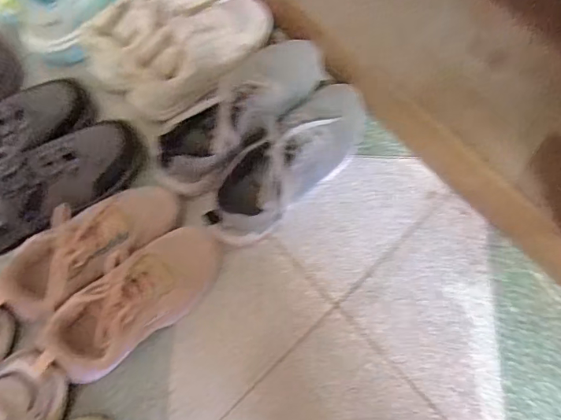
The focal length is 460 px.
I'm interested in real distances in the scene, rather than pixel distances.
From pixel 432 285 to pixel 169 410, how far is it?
0.382m

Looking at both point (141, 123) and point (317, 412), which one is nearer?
point (317, 412)

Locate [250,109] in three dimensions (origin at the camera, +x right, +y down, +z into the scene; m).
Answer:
(-0.040, -0.131, 0.604)

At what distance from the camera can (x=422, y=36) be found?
64.0 cm

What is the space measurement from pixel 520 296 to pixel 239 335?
1.260ft

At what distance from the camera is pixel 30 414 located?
53.5cm

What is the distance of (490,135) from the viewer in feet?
1.901

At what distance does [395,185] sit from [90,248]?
0.420 meters

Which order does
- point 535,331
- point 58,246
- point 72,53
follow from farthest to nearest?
point 72,53 > point 535,331 > point 58,246

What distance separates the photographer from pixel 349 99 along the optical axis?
664mm

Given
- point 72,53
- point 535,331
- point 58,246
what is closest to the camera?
point 58,246

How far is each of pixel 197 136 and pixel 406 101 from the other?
28.1cm

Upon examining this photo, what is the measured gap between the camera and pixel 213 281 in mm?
625

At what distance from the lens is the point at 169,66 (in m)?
0.637

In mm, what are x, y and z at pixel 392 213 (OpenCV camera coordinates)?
(161, 5, 662)

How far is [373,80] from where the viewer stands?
0.635m

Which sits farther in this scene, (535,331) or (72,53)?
(72,53)

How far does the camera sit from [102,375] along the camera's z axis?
58.9 cm

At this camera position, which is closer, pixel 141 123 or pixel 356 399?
pixel 356 399

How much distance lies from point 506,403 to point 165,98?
2.003 feet

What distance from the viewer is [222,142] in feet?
1.934

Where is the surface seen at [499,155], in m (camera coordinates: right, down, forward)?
(0.269, -0.067, 0.568)

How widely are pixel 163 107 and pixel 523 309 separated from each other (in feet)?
1.875
